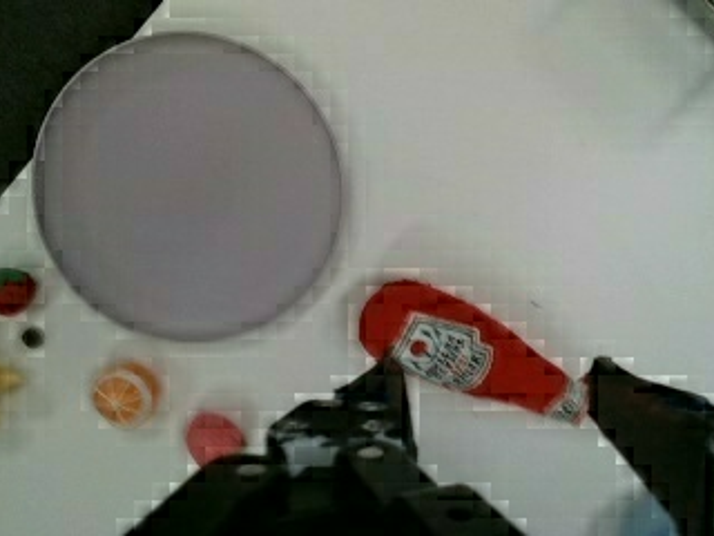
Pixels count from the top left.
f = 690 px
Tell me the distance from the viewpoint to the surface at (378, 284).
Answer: 568 millimetres
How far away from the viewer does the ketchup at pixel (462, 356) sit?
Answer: 533 millimetres
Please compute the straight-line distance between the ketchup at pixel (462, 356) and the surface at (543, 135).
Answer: 194 millimetres
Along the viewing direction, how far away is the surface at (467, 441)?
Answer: 569 millimetres
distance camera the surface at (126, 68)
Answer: 529 millimetres
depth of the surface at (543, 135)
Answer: 564 millimetres
